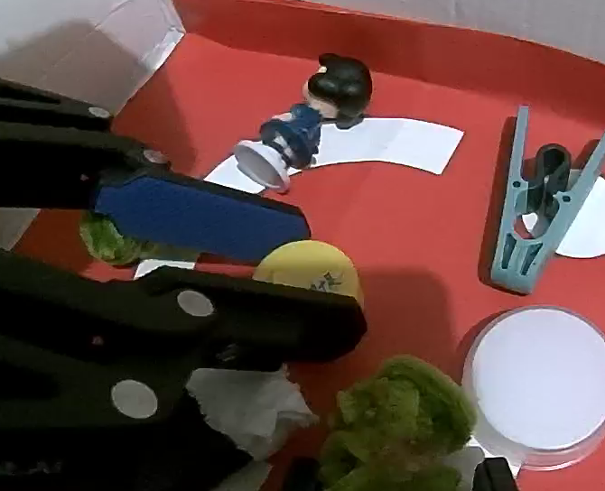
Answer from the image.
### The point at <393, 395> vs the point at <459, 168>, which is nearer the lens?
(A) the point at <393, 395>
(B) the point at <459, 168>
(A)

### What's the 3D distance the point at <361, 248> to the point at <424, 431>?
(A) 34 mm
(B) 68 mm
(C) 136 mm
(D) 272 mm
(B)

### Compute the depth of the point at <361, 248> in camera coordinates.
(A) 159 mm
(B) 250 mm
(A)

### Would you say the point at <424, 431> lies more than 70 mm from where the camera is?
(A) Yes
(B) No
(A)

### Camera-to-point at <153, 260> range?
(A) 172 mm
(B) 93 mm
(A)

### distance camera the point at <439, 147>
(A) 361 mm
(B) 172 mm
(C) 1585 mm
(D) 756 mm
(B)

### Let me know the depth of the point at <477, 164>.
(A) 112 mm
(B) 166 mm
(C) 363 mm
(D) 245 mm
(B)

